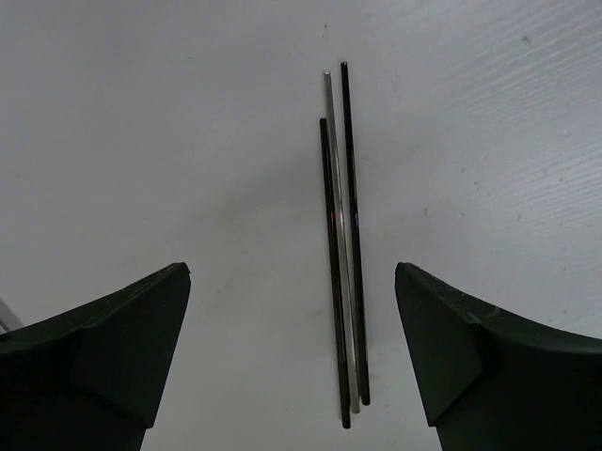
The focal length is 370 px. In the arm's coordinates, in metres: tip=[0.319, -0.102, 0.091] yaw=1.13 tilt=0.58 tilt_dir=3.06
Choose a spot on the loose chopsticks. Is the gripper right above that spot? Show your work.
Loose chopsticks: pixel (340, 244)
Going straight down, the gripper lands at: (323, 213)
Offset right in the picture ~ 0.010 m
Offset up in the picture ~ -0.019 m
Picture right, in the arm's axes = (cos(yaw), sin(yaw)) = (cos(1.13), sin(1.13)) = (0.427, 0.904)
Picture up, in the arm's axes = (-sin(yaw), cos(yaw)) = (-0.904, 0.427)
Move = offset right * picture right + offset up * picture up = 0.010 * (0.427, 0.904) + (-0.019) * (-0.904, 0.427) = (0.021, 0.001) m
Target = tip + move = (0.319, -0.102) + (0.021, 0.001) = (0.340, -0.101) m
Length of the move = sqrt(0.021**2 + 0.001**2) = 0.021 m
Lined up (within 0.02 m)? 0.021 >= 0.02, so no
